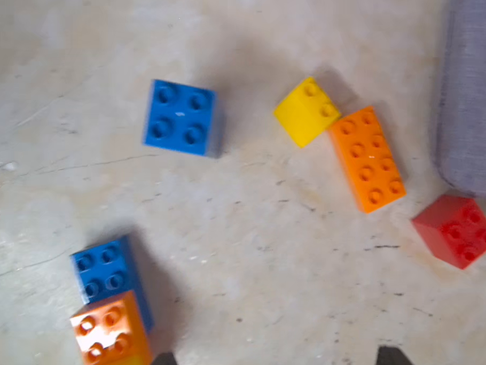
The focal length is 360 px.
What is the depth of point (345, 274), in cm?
26.9
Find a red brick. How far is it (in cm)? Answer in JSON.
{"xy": [456, 230], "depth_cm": 23.5}
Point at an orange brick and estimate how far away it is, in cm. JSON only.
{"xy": [368, 158], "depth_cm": 25.0}
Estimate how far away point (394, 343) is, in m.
0.272
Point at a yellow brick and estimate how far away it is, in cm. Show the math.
Pixel: (306, 111)
Endpoints: (284, 129), (327, 95)
Span in pixels = √((327 − 284)² + (129 − 95)²) = 55 px
True span ≈ 3.5 cm
Depth = focal length × true span ÷ span in pixels = 360 × 3.5 ÷ 55 = 22.9 cm
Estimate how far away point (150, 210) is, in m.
0.258
